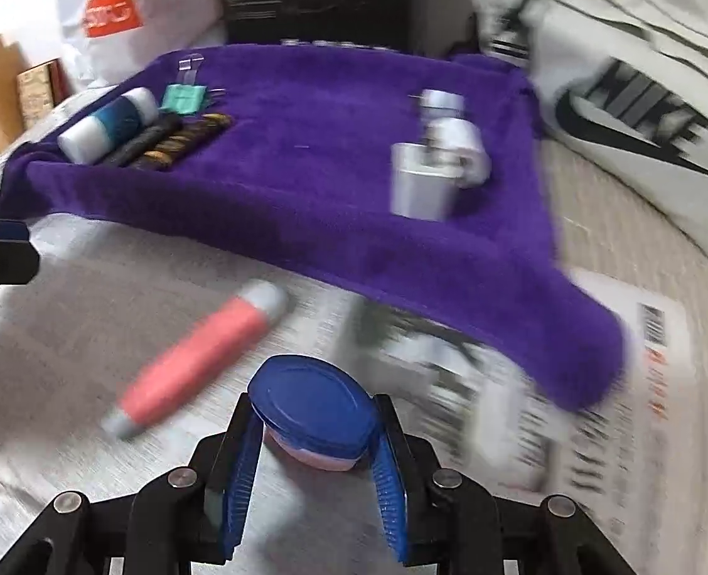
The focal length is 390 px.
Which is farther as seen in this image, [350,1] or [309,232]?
[350,1]

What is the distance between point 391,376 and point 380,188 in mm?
107

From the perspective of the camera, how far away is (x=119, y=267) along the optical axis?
6.84 inches

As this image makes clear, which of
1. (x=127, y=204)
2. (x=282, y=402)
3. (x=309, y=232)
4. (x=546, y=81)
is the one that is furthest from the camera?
(x=546, y=81)

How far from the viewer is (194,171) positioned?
0.216 metres

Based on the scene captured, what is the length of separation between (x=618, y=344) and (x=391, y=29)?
33.9 centimetres

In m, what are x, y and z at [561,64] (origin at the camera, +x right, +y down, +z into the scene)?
(0.148, -0.155, 0.208)

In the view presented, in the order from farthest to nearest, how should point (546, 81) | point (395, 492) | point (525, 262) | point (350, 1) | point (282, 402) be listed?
point (350, 1), point (546, 81), point (525, 262), point (282, 402), point (395, 492)

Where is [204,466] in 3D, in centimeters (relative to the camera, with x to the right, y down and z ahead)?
(-3.4, 4.1, 7.8)

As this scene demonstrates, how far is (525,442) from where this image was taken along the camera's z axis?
12.3 centimetres

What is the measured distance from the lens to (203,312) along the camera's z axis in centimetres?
15.7

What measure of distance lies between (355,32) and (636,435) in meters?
0.391

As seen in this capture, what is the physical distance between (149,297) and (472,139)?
18.4cm

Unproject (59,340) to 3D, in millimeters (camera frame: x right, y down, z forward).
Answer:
(-141, 24, 145)

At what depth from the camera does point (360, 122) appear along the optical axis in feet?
0.823

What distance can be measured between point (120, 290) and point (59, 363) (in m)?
0.048

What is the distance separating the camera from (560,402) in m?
0.129

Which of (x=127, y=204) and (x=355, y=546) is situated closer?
(x=355, y=546)

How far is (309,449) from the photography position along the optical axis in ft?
0.303

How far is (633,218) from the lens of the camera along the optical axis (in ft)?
0.689

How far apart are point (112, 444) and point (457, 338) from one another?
14.3 cm

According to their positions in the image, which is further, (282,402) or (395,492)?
(282,402)

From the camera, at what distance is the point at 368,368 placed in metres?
0.143
